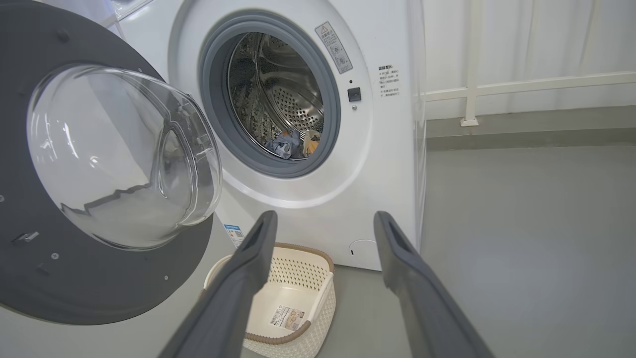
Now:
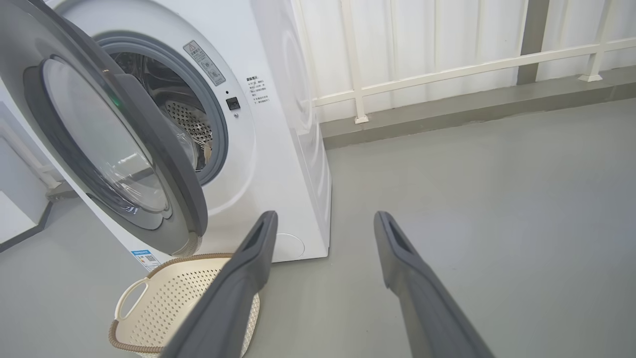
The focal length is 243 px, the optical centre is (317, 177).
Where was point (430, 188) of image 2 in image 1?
[555, 219]
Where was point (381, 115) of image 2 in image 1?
[493, 119]
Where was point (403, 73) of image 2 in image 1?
[532, 73]
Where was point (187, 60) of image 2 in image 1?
[316, 44]
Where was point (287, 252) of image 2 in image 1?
[372, 260]
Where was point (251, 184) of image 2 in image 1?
[354, 182]
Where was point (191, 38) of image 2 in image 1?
[326, 18]
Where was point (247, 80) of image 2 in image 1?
[379, 69]
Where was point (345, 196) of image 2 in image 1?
[440, 208]
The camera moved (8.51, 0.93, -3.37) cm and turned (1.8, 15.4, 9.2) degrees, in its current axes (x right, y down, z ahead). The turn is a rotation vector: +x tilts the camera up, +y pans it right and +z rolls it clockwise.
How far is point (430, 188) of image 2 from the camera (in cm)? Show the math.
Same point in image 1: (555, 219)
Lens distortion: too large to triangulate
Estimated depth ≈ 79.5 cm
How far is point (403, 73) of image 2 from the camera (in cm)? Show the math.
Same point in image 1: (532, 73)
Lens distortion: too large to triangulate
Estimated depth ≈ 110.7 cm
